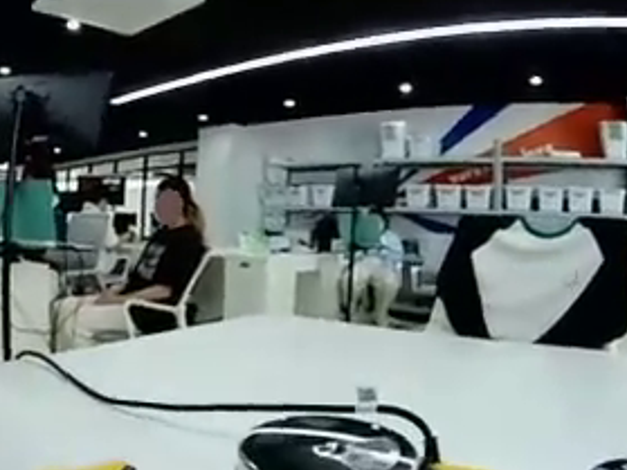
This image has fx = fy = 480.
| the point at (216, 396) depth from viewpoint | 19.5 in. |
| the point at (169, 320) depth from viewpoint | 84.9 in. |
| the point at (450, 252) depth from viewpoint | 42.6 in. |
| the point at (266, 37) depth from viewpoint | 164.1 in. |
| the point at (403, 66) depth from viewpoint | 188.6 in. |
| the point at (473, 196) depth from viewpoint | 181.7 in. |
